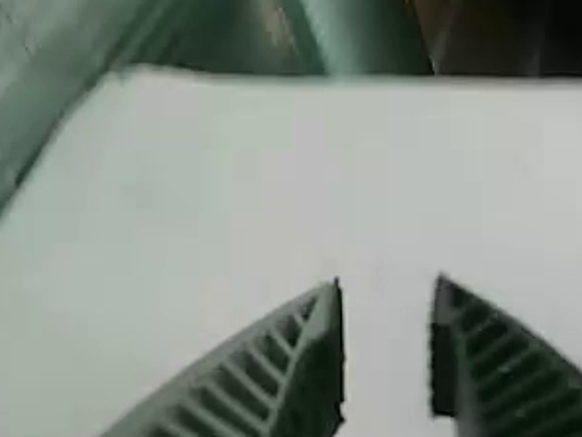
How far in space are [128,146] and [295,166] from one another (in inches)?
5.43

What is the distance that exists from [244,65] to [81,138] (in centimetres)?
35.4

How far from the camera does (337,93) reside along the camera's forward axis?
622mm

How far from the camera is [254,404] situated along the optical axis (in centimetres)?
10.6

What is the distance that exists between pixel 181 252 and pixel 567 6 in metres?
1.482

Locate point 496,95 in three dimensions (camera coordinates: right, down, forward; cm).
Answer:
(13.5, -8.0, 57.2)

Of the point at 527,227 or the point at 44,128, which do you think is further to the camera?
the point at 44,128

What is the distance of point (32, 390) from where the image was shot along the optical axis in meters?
0.537

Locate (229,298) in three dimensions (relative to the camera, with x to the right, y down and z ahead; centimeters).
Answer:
(-3.6, 4.6, 53.3)

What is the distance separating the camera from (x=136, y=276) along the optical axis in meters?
0.569

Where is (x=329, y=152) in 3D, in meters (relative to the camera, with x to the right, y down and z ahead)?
(0.025, -0.043, 0.585)

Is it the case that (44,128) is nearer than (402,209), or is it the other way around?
(402,209)

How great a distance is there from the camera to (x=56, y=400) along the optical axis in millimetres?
527

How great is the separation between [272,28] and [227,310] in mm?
573

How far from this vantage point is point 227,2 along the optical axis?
0.947 metres

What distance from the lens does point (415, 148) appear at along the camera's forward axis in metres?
0.562

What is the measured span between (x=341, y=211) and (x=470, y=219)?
8.2 centimetres

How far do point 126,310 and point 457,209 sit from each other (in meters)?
0.206

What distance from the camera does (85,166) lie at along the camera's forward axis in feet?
2.148

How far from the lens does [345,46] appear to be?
3.914ft
